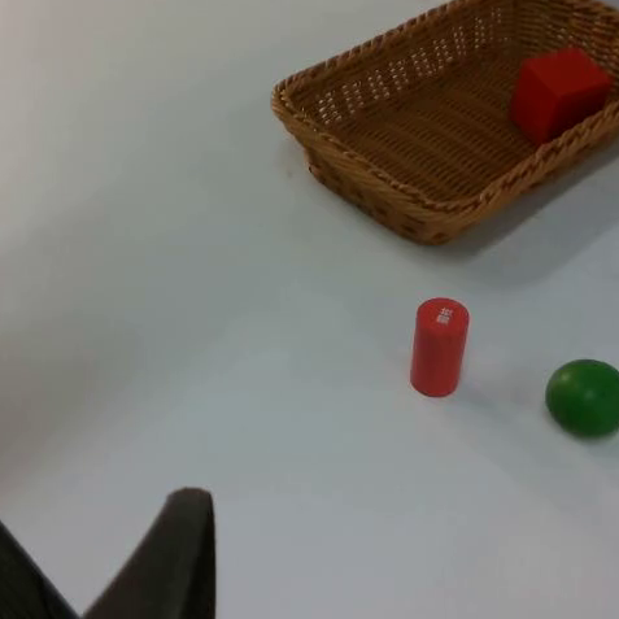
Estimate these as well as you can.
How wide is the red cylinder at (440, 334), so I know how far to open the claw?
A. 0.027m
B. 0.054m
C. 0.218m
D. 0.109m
A
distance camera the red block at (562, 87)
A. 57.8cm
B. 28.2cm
A
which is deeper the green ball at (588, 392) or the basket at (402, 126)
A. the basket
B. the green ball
A
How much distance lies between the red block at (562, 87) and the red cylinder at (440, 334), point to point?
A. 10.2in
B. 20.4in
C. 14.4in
A
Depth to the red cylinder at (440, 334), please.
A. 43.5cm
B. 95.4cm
A
